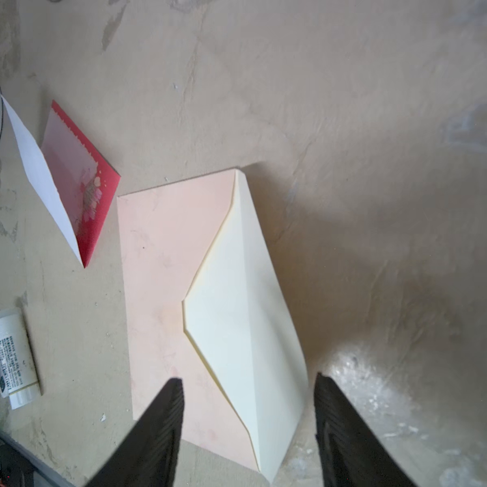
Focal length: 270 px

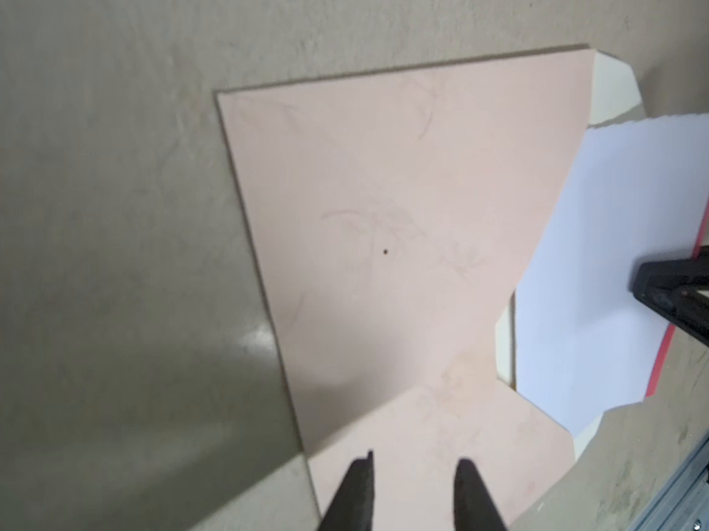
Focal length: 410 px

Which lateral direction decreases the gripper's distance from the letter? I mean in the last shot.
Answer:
right
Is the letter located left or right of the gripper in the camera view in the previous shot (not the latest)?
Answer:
left
